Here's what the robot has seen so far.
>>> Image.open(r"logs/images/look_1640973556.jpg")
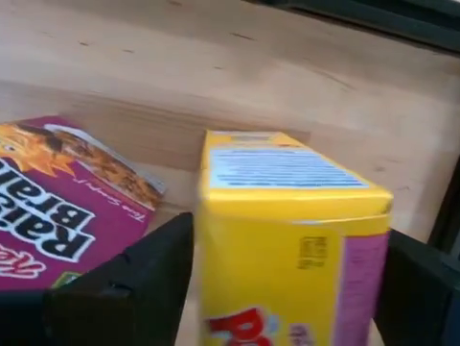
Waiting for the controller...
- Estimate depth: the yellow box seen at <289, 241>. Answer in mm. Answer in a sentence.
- Along the camera's viewing axis, the yellow box seen at <289, 241> is 74 millimeters out.
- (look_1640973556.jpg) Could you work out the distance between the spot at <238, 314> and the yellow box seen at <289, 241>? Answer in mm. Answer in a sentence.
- From the spot at <238, 314> to the yellow box seen at <289, 241> it is 23 millimeters.
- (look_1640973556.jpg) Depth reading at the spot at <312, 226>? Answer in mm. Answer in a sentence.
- In camera coordinates, the spot at <312, 226> has a depth of 73 millimeters.
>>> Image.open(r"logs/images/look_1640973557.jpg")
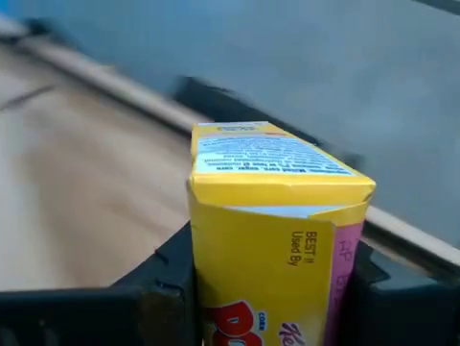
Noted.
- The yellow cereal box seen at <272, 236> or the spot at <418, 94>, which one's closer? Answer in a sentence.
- Measured from the camera, the closer of the spot at <418, 94> and the yellow cereal box seen at <272, 236> is the yellow cereal box seen at <272, 236>.
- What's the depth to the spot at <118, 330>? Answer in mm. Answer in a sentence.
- In camera coordinates, the spot at <118, 330> has a depth of 36 millimeters.
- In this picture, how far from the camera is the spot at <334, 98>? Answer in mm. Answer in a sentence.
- Along the camera's viewing axis, the spot at <334, 98> is 754 millimeters out.
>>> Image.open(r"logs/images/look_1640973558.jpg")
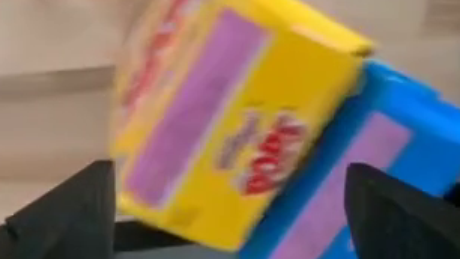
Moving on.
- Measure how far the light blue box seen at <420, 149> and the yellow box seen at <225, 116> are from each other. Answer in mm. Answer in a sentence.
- A string stretched from the light blue box seen at <420, 149> to the yellow box seen at <225, 116> would measure 54 millimeters.
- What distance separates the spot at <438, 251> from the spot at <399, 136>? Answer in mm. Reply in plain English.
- Straight-line distance, the spot at <438, 251> to the spot at <399, 136>: 65 millimeters.
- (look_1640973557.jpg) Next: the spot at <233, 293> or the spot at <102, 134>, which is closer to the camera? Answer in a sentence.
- Looking at the spot at <233, 293> and the spot at <102, 134>, what sits nearer the lens is the spot at <233, 293>.
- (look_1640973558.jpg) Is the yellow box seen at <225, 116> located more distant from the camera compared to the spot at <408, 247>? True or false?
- true
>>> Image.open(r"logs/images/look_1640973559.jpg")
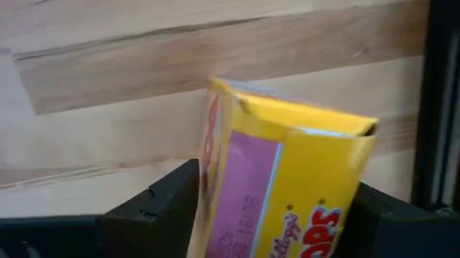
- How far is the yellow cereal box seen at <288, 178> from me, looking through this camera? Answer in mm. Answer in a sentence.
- Seen from the camera, the yellow cereal box seen at <288, 178> lies at a depth of 61 millimeters.
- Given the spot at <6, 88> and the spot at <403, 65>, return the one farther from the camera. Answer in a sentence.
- Given the spot at <6, 88> and the spot at <403, 65>, the farther one from the lens is the spot at <403, 65>.
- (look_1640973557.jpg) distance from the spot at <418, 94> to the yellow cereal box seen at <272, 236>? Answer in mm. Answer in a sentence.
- From the spot at <418, 94> to the yellow cereal box seen at <272, 236> it is 824 millimeters.
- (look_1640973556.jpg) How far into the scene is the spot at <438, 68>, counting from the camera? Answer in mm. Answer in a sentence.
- The spot at <438, 68> lies at roughly 174 millimeters from the camera.
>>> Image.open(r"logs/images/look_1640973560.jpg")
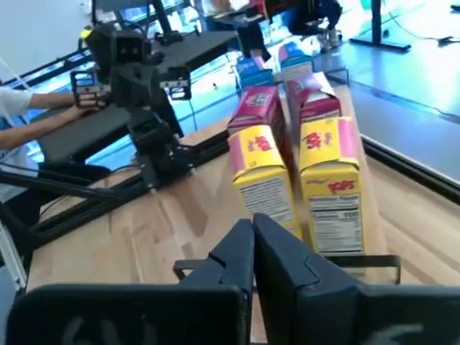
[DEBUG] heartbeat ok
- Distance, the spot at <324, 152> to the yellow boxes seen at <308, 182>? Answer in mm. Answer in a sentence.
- The spot at <324, 152> and the yellow boxes seen at <308, 182> sit about 24 millimeters from each other.
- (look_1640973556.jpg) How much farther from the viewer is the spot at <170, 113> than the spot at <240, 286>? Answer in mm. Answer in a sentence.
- The depth gap between the spot at <240, 286> and the farther spot at <170, 113> is 97 millimeters.
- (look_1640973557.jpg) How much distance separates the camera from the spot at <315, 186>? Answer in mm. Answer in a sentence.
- The spot at <315, 186> sits 66 millimeters from the camera.
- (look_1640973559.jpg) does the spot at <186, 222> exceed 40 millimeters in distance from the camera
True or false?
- true
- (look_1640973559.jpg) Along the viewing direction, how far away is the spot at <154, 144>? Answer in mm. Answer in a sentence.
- The spot at <154, 144> sits 178 millimeters from the camera.
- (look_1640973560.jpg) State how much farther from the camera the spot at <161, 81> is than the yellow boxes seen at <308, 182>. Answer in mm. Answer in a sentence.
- Measured from the camera, the spot at <161, 81> sits behind the yellow boxes seen at <308, 182> by 283 millimeters.
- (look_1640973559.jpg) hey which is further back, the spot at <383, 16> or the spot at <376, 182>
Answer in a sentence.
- Of the two, the spot at <383, 16> and the spot at <376, 182>, the farther is the spot at <376, 182>.
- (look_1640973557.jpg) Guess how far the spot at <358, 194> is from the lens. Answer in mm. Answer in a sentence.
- Along the camera's viewing axis, the spot at <358, 194> is 67 millimeters out.
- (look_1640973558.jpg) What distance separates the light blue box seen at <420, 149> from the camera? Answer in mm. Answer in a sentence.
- The picture puts the light blue box seen at <420, 149> at a depth of 139 millimeters.
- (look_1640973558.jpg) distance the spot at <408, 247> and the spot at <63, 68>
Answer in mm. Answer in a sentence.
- distance from the spot at <408, 247> to the spot at <63, 68> is roughly 196 millimeters
